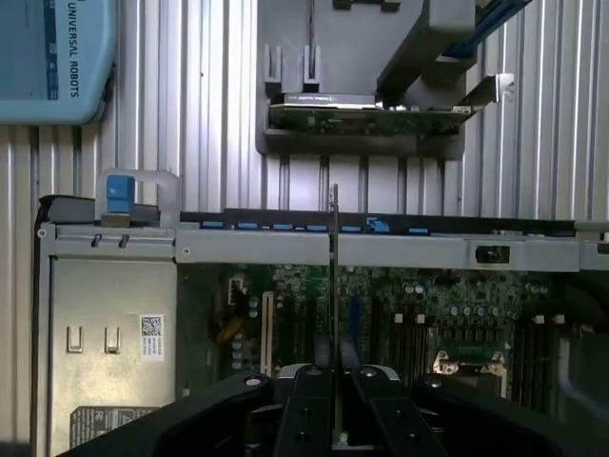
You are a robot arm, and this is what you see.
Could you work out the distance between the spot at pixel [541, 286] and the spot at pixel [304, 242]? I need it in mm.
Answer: 284 millimeters.
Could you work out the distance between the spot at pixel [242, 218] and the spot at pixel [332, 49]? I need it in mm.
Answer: 185 millimeters.
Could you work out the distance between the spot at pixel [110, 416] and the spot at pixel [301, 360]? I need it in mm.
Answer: 182 millimeters.
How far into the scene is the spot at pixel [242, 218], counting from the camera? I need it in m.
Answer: 0.351 meters.
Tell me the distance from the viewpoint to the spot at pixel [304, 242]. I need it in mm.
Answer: 198 millimeters.
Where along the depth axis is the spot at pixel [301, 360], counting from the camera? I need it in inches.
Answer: 13.8 inches.
